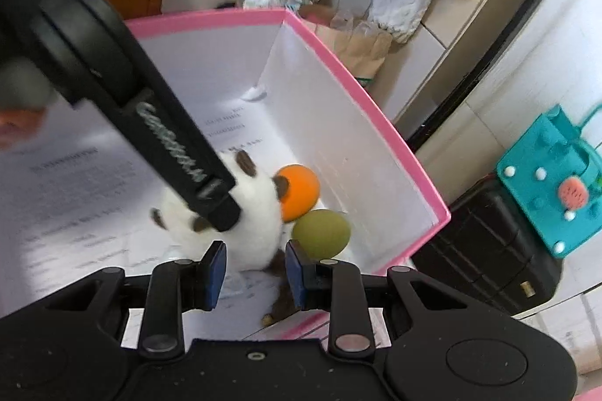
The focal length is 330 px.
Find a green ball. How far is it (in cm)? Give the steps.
Pixel: (323, 232)
Endpoints: (306, 213), (341, 251)
Size in the image = sqrt((341 - 306)^2 + (251 - 213)^2) = 52 px
True size ≈ 3.9 cm
Depth = focal length * true size / size in the image = 330 * 3.9 / 52 = 24.8 cm
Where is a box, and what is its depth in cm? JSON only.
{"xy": [258, 82], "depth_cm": 31.4}
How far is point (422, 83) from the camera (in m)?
1.003
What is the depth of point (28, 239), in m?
0.204
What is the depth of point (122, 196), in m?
0.247
